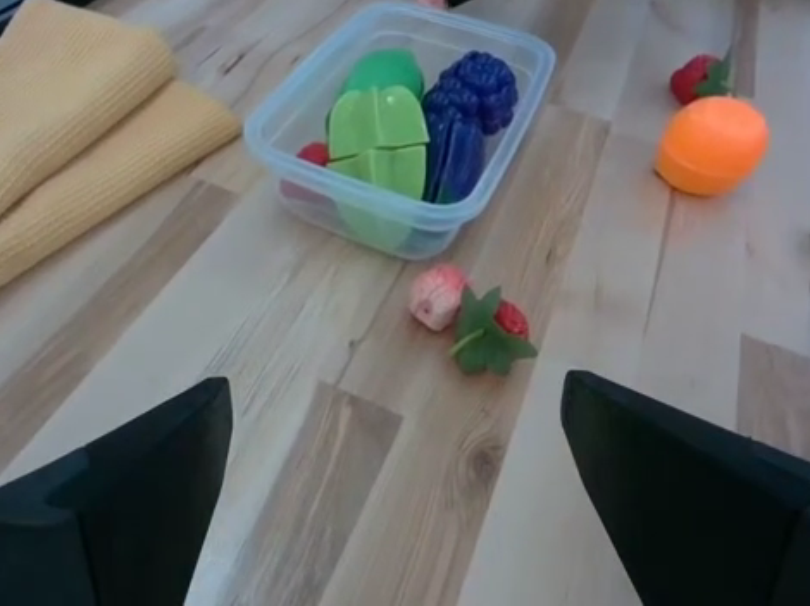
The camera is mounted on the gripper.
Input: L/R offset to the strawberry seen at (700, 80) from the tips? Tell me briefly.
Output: Roughly 22.6 cm right.
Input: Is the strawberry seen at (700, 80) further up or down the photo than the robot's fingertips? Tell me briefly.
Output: In the photo, the strawberry seen at (700, 80) appears further up.
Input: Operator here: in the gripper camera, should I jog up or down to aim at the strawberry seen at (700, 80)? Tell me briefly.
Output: Up from the camera's view.
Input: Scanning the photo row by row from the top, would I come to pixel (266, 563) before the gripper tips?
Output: No.
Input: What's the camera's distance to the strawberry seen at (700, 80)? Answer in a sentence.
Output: The strawberry seen at (700, 80) sits about 36.7 cm away.
